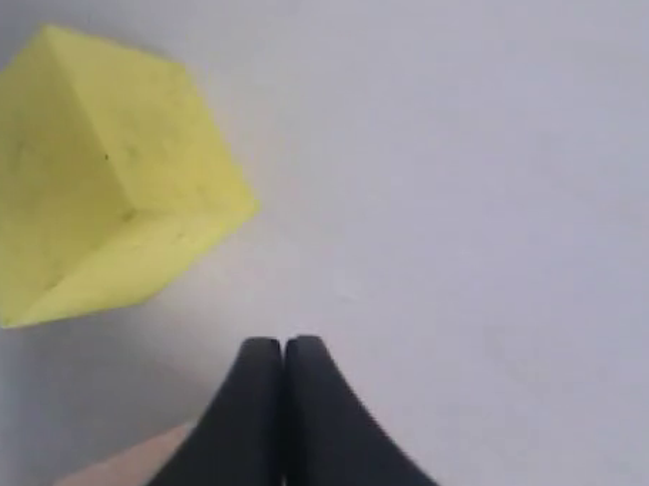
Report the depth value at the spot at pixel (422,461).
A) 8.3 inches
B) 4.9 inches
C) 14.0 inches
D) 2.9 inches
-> A)
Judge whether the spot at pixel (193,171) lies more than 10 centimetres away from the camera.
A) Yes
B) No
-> A)
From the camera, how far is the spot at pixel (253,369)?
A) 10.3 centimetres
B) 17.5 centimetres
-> A)
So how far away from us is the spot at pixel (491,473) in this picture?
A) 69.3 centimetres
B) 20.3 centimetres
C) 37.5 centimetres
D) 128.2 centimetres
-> B)
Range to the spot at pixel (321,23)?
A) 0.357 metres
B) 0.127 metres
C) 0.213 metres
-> C)
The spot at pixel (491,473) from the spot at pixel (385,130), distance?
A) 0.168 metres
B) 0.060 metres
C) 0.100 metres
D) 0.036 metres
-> C)
